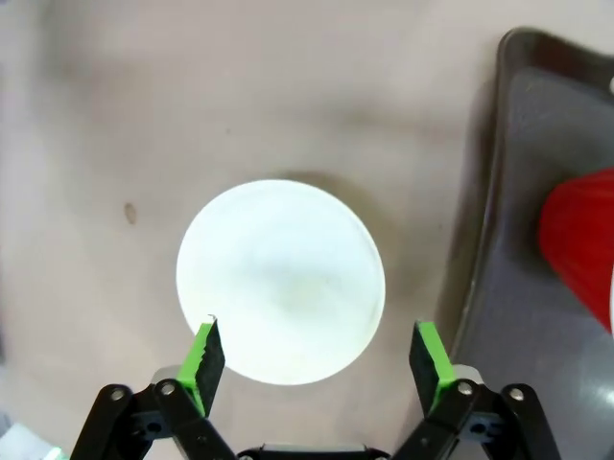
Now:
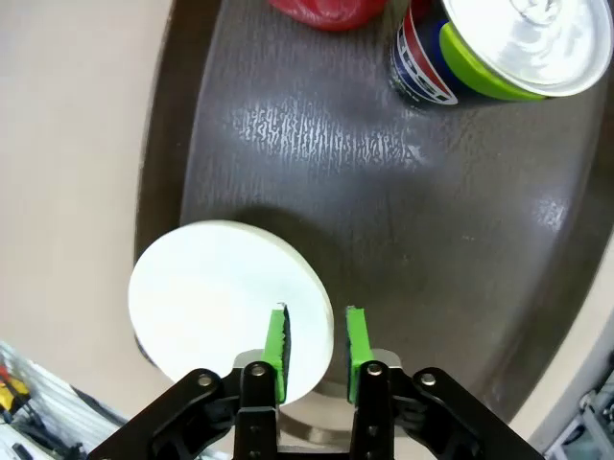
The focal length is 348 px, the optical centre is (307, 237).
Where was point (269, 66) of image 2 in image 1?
[523, 303]
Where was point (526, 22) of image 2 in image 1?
out of view
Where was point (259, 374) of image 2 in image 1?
on the gripper
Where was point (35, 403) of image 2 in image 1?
out of view
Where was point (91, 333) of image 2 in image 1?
out of view
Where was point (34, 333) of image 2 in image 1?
out of view
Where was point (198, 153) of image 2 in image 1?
hidden
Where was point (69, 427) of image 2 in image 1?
out of view
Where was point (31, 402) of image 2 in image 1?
out of view
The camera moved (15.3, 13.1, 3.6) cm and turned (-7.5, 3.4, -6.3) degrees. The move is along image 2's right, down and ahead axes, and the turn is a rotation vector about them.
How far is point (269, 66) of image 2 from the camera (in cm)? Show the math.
In image 1: (523, 303)
Lens distortion: too large to triangulate
Depth by eye ≈ 18.2 cm
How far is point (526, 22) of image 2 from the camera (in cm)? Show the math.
In image 1: out of view, so can't triangulate
Depth by eye ≈ 6.1 cm
